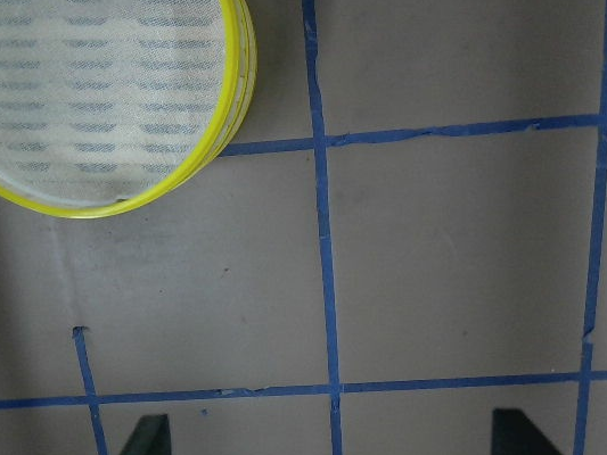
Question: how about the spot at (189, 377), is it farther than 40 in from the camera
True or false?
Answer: false

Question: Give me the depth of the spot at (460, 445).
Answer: approximately 21 in

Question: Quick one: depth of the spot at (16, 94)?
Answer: approximately 14 in

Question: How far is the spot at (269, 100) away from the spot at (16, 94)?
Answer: approximately 7 in

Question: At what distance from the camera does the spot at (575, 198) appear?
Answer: approximately 18 in

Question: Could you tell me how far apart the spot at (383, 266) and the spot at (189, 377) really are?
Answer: approximately 9 in

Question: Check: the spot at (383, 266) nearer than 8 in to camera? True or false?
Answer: false

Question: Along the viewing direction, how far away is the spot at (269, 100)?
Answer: approximately 18 in

